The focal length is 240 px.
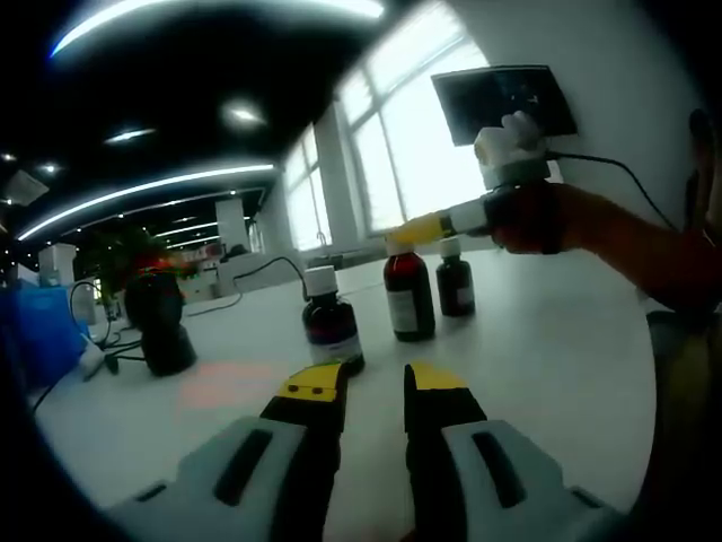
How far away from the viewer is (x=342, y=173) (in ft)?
7.99

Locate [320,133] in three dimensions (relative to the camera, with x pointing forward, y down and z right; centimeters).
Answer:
(256.1, -170.2, -59.9)

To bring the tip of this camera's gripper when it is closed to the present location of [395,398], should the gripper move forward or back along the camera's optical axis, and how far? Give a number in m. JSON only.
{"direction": "forward", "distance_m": 0.050}

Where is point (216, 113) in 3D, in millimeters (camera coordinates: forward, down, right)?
(1920, -1872, -1816)

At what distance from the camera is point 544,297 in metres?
0.30

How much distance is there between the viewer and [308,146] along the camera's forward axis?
2947 mm

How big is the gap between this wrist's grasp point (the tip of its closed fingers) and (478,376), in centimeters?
11.2

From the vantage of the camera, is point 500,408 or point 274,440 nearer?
point 274,440

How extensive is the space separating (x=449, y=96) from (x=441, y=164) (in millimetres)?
676

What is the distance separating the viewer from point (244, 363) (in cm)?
28.2

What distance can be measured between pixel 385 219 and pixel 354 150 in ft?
2.76

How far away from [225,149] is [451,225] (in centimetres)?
373.6

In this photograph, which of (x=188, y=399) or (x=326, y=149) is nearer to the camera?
(x=188, y=399)

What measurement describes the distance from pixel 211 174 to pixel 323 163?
2080 mm

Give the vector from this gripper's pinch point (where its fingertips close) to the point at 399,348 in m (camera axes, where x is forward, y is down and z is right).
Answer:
(0.144, 0.039, 0.038)

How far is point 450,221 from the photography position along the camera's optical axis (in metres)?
0.21

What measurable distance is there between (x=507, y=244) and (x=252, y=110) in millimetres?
3224

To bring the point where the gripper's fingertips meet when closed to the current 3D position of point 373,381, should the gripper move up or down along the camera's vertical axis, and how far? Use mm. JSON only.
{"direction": "down", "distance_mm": 52}

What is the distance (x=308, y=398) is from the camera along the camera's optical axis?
80 mm

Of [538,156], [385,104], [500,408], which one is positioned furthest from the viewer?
[385,104]

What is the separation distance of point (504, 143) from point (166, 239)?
5.69 meters

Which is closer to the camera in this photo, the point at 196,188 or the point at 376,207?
the point at 376,207

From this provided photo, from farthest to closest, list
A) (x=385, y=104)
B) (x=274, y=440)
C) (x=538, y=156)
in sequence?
(x=385, y=104) → (x=538, y=156) → (x=274, y=440)

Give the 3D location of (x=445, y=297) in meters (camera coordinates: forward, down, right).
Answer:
(0.304, 0.034, 0.100)

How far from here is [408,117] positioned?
5.434 ft

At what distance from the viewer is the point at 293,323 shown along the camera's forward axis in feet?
1.48

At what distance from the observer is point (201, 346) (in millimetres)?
373
